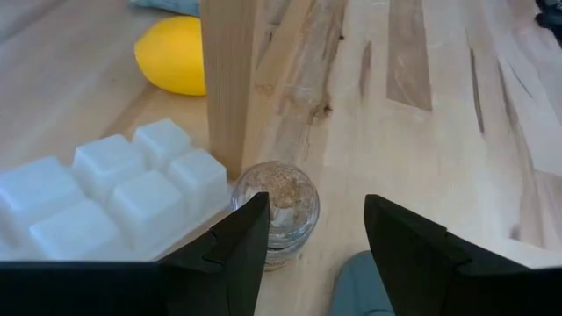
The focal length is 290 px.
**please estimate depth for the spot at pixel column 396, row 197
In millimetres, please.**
That's 188 millimetres.

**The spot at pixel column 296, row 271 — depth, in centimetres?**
I'd say 15.0 centimetres.

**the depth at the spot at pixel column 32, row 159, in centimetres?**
Around 15.8 centimetres.

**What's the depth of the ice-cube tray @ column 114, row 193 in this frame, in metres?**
0.124 metres, roughly.

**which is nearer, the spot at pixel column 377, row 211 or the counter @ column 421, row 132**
The spot at pixel column 377, row 211 is in front.

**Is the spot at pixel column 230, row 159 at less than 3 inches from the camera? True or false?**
False.

